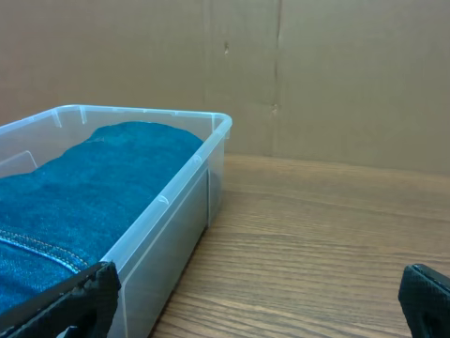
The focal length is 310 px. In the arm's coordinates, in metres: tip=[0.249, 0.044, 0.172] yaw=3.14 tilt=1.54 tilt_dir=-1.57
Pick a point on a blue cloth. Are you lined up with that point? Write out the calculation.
Blue cloth: pixel (48, 217)
Where the gripper would land if lowered vertically: below the image
Offset right in the image ~ -0.161 m
Offset up in the image ~ 0.120 m
Image right, in the arm's axes = (cos(yaw), sin(yaw)) = (cos(3.14), sin(3.14)) = (-1.000, 0.002)
Image up, in the arm's axes = (-sin(yaw), cos(yaw)) = (-0.002, -1.000)
Move = offset right * image right + offset up * image up = -0.161 * (-1.000, 0.002) + 0.120 * (-0.002, -1.000) = (0.161, -0.120) m
Goal = tip + move = (0.249, 0.044) + (0.161, -0.120) = (0.410, -0.076) m
Distance to move = sqrt(0.161**2 + (-0.120)**2) = 0.201 m
Lined up (within 0.02 m)? 0.201 >= 0.02, so no
